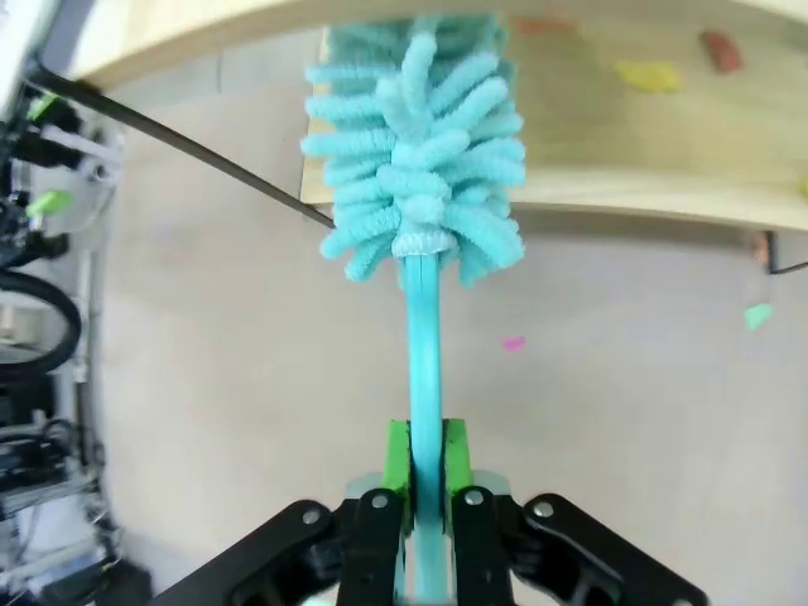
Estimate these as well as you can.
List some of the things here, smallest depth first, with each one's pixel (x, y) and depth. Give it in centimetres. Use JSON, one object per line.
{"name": "yellow paper scrap", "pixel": [644, 76], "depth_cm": 22.9}
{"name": "green paper scrap", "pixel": [51, 202], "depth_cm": 26.5}
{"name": "green paper scrap", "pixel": [41, 105], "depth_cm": 26.7}
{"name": "green paper scrap", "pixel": [756, 314], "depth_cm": 34.2}
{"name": "pink paper scrap", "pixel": [515, 344], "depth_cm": 40.3}

